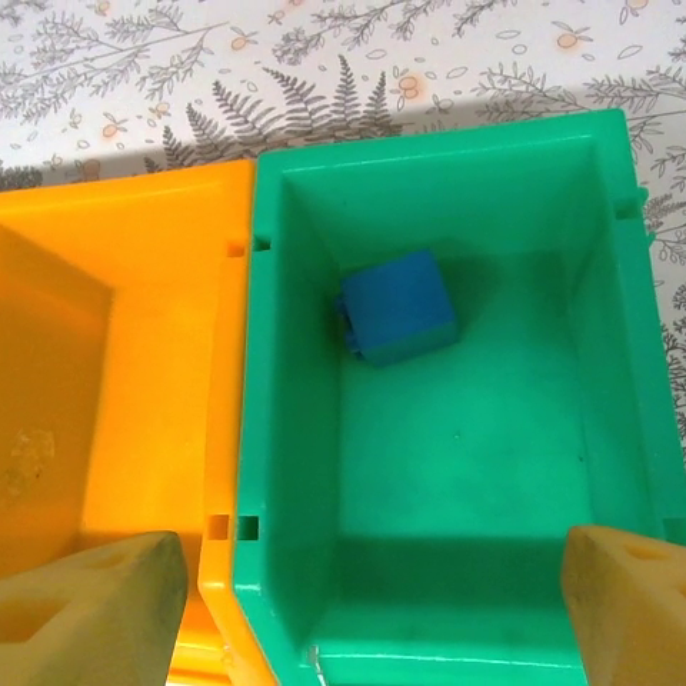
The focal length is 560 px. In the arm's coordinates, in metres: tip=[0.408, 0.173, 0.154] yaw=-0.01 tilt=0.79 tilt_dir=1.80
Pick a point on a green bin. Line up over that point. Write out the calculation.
Green bin: pixel (435, 150)
Where the gripper would land: (451, 540)
Error right in the image ≈ 0.010 m, ignoring height (the point only appears left of the landing spot because of the viewpoint)
Error up in the image ≈ 0.119 m
Image right, in the arm's axes = (cos(yaw), sin(yaw)) = (cos(-0.01), sin(-0.01)) = (1.000, -0.010)
Image up, in the arm's axes = (-sin(yaw), cos(yaw)) = (0.010, 1.000)
Move = error right × image right + error up × image up = 0.010 × (1.000, -0.010) + 0.119 × (0.010, 1.000) = (0.011, 0.119) m
Target = tip + move = (0.408, 0.173) + (0.011, 0.119) = (0.419, 0.292) m
Length of the move = √(0.011² + 0.119²) = 0.120 m
Lined up before the move (within 0.02 m)? 0.120 ≥ 0.02, so no
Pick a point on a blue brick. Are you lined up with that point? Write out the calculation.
Blue brick: pixel (396, 306)
Where the gripper would land: (451, 540)
Error right in the image ≈ -0.013 m
Error up in the image ≈ 0.085 m
Image right, in the arm's axes = (cos(yaw), sin(yaw)) = (cos(-0.01), sin(-0.01)) = (1.000, -0.010)
Image up, in the arm's axes = (-sin(yaw), cos(yaw)) = (0.010, 1.000)
Move = error right × image right + error up × image up = -0.013 × (1.000, -0.010) + 0.085 × (0.010, 1.000) = (-0.012, 0.085) m
Target = tip + move = (0.408, 0.173) + (-0.012, 0.085) = (0.396, 0.258) m
Length of the move = √((-0.012)² + 0.085²) = 0.086 m
Lined up (within 0.02 m)? 0.086 ≥ 0.02, so no
